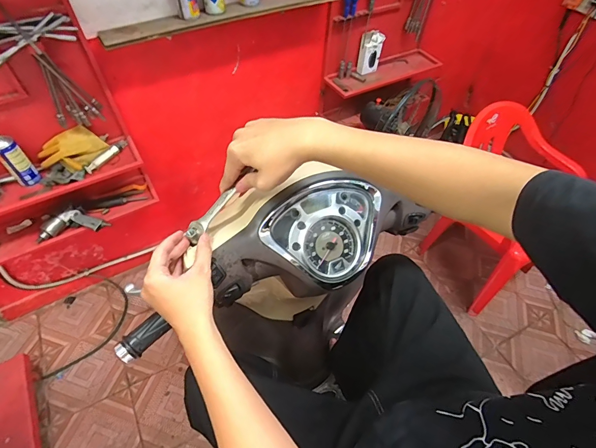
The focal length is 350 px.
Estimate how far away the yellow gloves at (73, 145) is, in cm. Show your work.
Edge pixels: (44, 168), (92, 132)
Actual size across the line of sight ≈ 19.6 cm
Apparent size = √((92 - 44)² + (168 - 132)²) = 60 px
Distance from the camera = focal length × actual size / apparent size = 350 × 19.6 / 60 = 114.3 cm
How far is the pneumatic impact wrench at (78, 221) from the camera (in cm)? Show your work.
Edge pixels: (37, 238), (110, 224)
Actual size across the line of sight ≈ 26.5 cm
Apparent size = √((110 - 37)² + (238 - 224)²) = 74 px
Distance from the camera = focal length × actual size / apparent size = 350 × 26.5 / 74 = 125.3 cm
